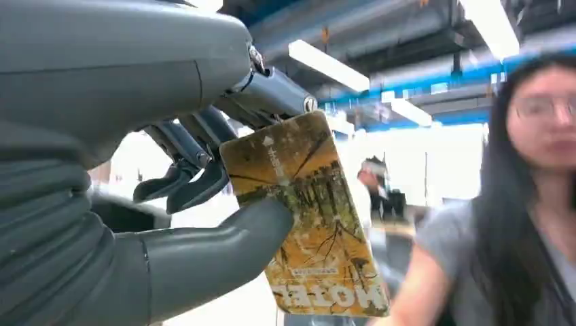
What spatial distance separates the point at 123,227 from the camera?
718 millimetres

